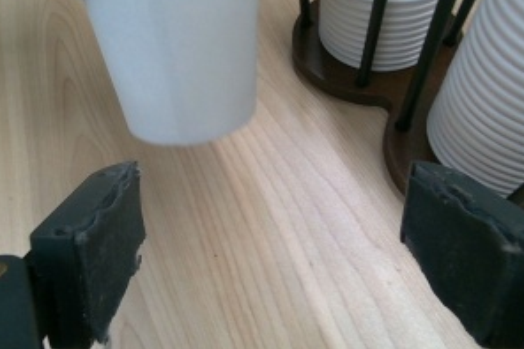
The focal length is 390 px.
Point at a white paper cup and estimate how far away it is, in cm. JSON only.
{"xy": [170, 0], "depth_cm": 11.1}
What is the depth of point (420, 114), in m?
0.21
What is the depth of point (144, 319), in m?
0.19
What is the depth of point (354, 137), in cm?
22.5
